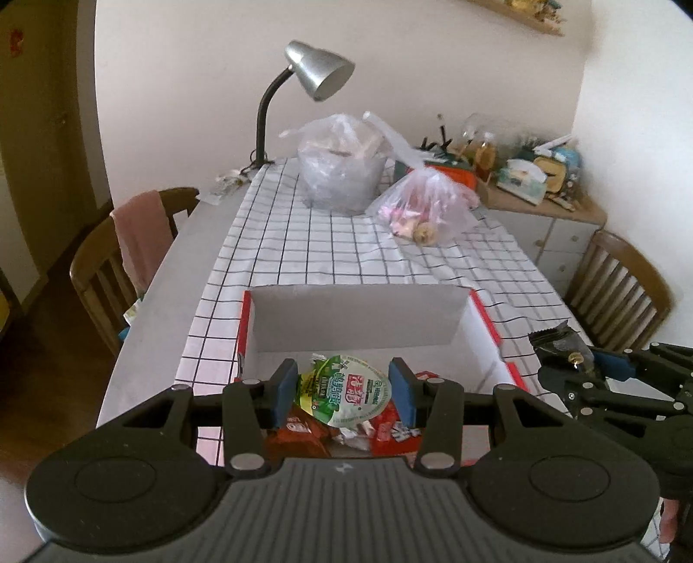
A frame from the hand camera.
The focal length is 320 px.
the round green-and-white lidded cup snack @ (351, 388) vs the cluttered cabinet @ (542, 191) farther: the cluttered cabinet
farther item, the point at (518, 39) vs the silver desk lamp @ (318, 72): the point at (518, 39)
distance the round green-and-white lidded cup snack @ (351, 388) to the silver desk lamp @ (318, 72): 27.9in
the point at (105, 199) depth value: 81.1in
